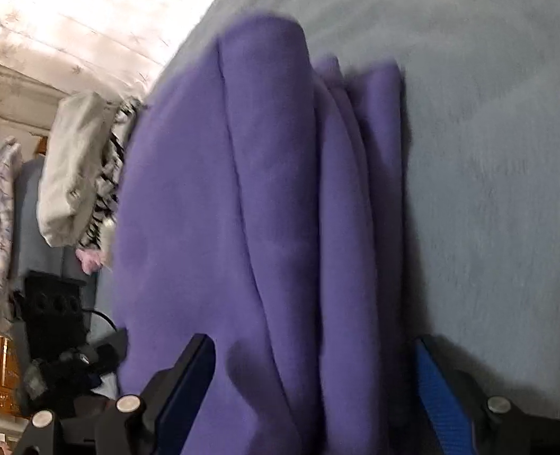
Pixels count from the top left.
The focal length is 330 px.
Looking through the camera, the surface at column 410, row 71 is about 16.0 centimetres away.
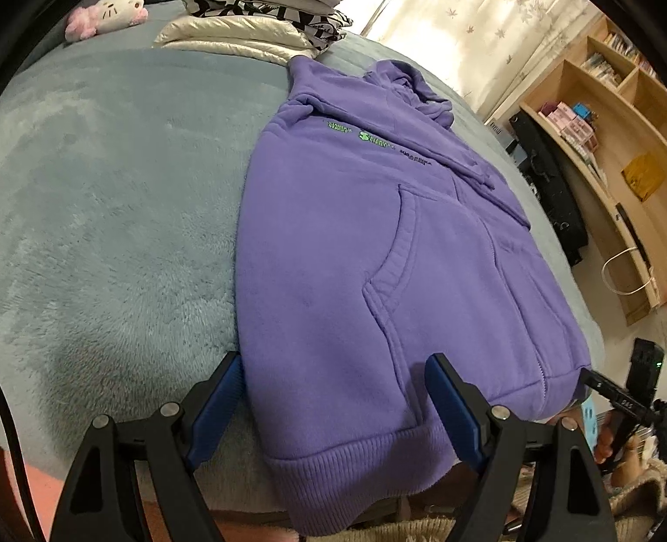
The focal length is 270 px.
Looking through the camera, the surface at column 129, row 131 is about 14.8 centimetres away.
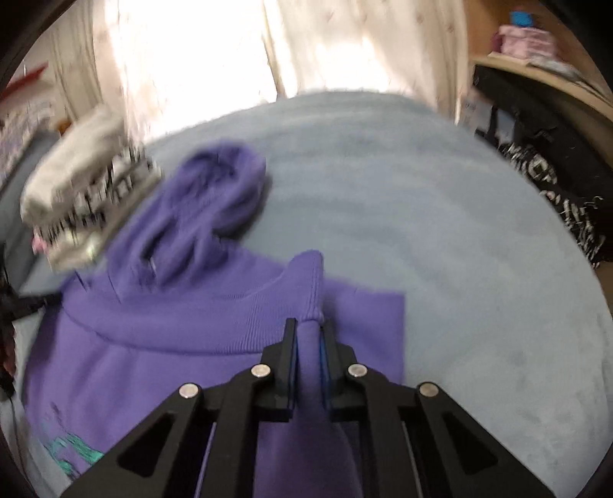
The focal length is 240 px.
Looking through the camera, the surface at column 456, row 349 is about 14.2 centimetres away.
